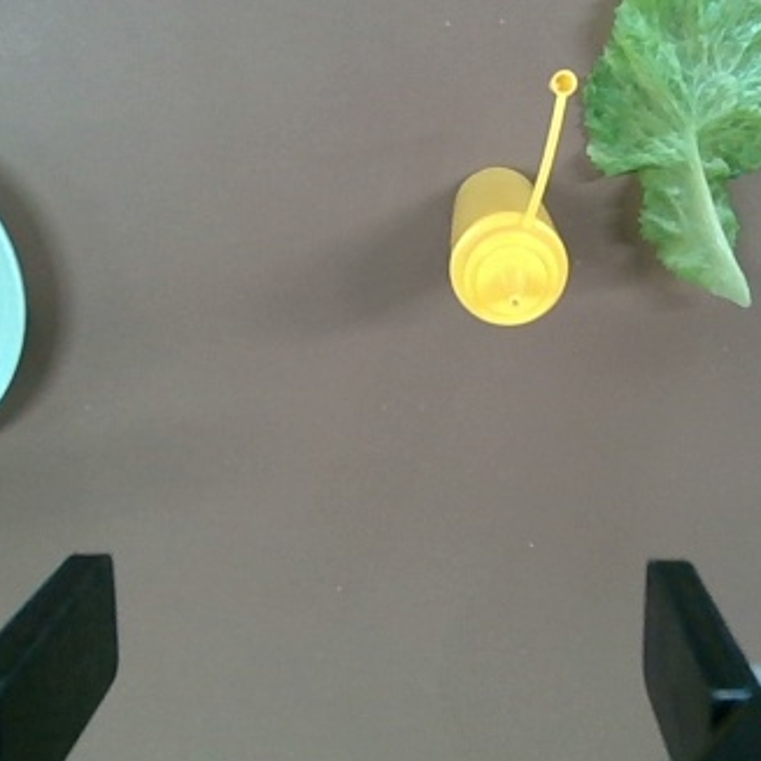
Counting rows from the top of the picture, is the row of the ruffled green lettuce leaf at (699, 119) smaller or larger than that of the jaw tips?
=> smaller
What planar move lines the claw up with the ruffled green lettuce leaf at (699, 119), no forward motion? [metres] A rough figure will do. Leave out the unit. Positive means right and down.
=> [+0.14, -0.09]
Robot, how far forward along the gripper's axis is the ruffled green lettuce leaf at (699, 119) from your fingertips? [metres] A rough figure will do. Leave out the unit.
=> 0.31
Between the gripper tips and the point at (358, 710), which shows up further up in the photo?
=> the gripper tips
